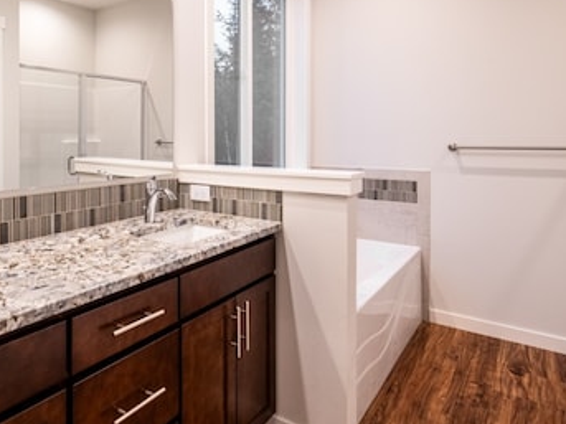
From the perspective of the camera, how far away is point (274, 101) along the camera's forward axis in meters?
3.24

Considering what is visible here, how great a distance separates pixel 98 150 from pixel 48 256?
0.61 m

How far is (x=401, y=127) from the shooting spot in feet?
10.3

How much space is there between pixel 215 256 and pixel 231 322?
0.87ft

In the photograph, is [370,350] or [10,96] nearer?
[10,96]

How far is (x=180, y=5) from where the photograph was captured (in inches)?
78.7

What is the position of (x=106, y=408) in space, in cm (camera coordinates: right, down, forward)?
(-44, 48, 110)

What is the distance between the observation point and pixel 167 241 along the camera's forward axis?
172 cm

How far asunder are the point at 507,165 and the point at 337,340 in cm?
174

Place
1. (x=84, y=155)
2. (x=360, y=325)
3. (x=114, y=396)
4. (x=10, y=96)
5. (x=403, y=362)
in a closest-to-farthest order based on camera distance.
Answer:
(x=114, y=396) < (x=10, y=96) < (x=84, y=155) < (x=360, y=325) < (x=403, y=362)

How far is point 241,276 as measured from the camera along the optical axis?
1625 mm

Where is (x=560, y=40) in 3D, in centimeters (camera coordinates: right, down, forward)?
(153, -98, 269)

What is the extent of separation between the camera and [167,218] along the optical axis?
187 centimetres

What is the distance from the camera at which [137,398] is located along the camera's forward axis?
1.20 m

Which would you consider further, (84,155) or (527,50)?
(527,50)

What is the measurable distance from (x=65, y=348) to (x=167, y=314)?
344 millimetres

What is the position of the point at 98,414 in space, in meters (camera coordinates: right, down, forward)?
(-0.46, 0.49, 1.08)

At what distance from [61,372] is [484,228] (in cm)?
265

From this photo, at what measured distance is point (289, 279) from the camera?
6.05 feet

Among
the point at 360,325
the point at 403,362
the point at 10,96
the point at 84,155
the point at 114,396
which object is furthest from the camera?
the point at 403,362

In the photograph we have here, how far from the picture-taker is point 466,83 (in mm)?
2920

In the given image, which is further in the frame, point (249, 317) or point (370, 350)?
point (370, 350)

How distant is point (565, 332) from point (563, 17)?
1.79m
